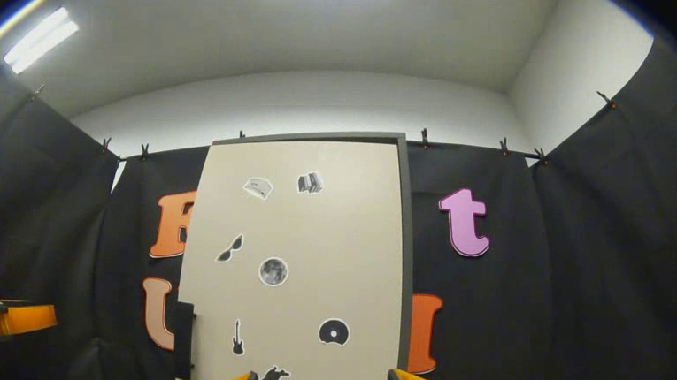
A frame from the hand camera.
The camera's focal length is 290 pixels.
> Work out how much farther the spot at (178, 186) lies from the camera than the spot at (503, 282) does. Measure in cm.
Approx. 20.7 cm
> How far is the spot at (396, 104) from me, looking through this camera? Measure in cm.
Approx. 212.6 cm
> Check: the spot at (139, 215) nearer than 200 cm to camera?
Yes
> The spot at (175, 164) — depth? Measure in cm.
Approx. 114.2 cm
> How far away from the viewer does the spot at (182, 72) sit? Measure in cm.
Approx. 204.2 cm
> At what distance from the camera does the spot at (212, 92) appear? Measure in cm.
Approx. 208.6 cm
